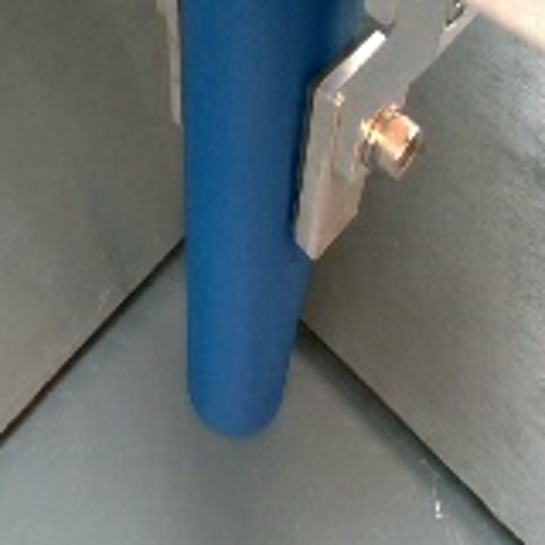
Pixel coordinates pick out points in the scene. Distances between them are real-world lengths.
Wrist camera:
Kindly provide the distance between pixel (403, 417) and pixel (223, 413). ~7.0 cm
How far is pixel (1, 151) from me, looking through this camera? ~18.7 cm
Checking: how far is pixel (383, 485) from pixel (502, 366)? ~5.5 cm
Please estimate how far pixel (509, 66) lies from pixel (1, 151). ~18.6 cm
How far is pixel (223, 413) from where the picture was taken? ~20.7 cm
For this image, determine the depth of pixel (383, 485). ~21.0 cm
